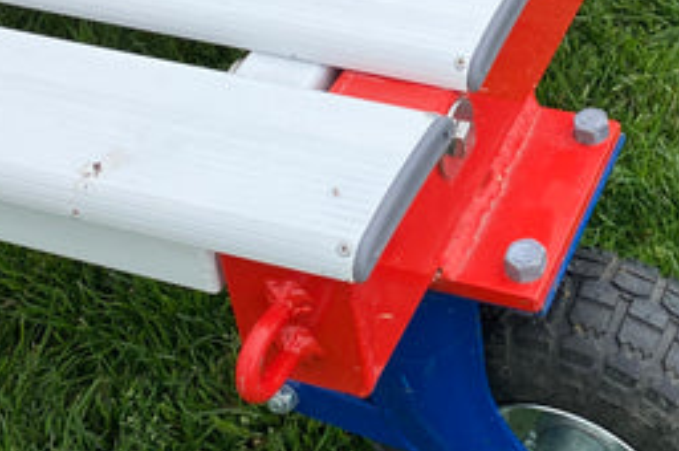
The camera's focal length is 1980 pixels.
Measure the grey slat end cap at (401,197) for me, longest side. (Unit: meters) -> close to 0.088 meters
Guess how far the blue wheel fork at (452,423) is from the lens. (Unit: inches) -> 44.1 inches.
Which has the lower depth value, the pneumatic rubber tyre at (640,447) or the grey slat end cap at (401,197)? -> Going with the grey slat end cap.
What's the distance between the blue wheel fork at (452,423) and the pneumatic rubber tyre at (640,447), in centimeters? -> I get 10.8 centimeters.
